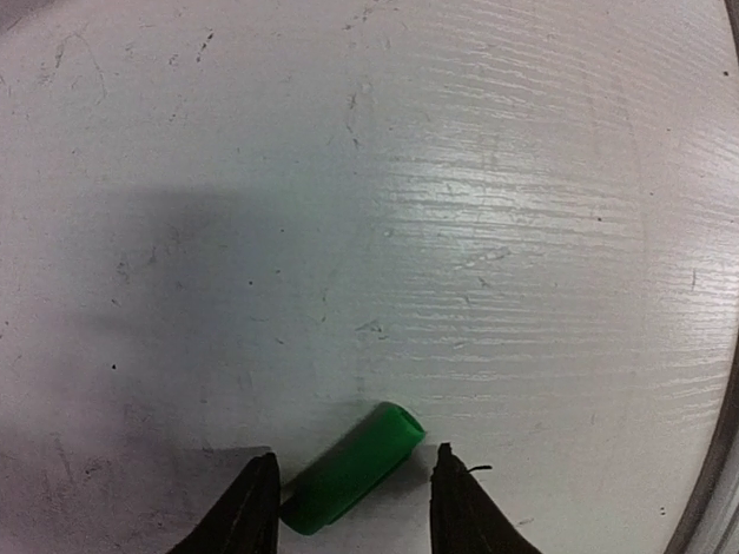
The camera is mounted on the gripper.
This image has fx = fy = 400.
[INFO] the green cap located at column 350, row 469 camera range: 93mm
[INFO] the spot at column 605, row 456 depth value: 103mm
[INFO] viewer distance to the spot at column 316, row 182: 89mm
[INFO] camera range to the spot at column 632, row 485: 106mm
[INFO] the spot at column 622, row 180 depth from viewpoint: 94mm
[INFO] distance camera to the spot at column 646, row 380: 101mm
